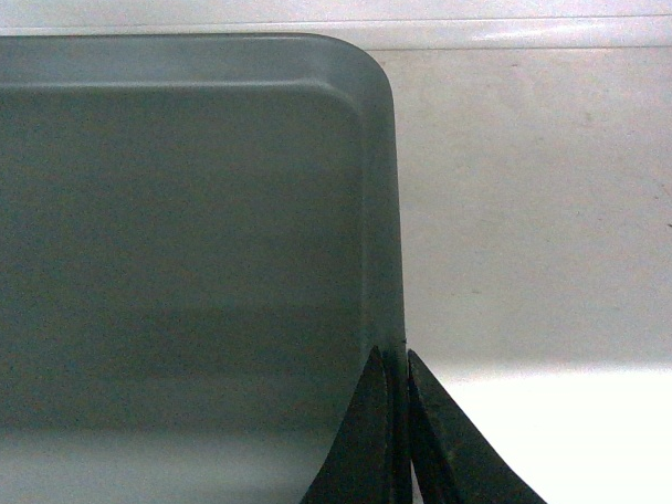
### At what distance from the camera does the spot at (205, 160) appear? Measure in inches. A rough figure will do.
6 in

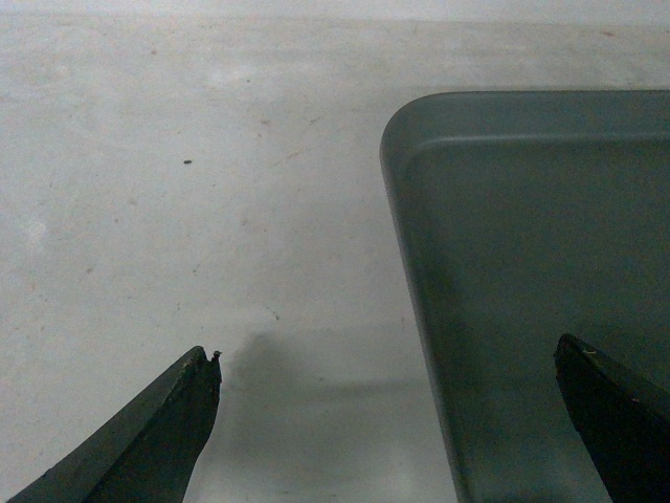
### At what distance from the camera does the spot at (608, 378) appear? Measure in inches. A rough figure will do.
3 in

